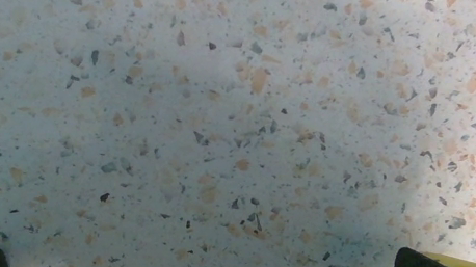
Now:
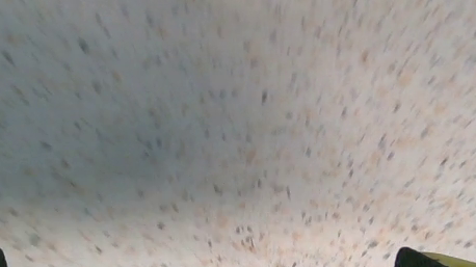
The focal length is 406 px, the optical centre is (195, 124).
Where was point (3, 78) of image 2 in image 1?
out of view
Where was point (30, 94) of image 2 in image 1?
out of view
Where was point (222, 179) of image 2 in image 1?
[210, 119]
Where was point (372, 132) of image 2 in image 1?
out of view
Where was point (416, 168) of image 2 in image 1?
out of view
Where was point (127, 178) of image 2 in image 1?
[42, 119]
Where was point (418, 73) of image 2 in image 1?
out of view
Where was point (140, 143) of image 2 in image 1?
[62, 58]
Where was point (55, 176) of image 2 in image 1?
out of view
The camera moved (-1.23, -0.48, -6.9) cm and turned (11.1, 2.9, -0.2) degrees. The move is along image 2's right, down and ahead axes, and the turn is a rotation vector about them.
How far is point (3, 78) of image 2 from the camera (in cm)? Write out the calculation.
In image 1: out of view, so can't triangulate
Depth by eye: about 14.9 cm
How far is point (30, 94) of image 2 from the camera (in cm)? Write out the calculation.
In image 1: out of view, so can't triangulate
Depth by eye: about 15.0 cm
